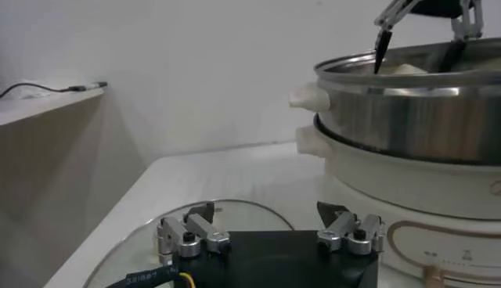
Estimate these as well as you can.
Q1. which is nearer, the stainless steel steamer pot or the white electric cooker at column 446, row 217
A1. The stainless steel steamer pot.

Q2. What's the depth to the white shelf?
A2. About 45.4 centimeters.

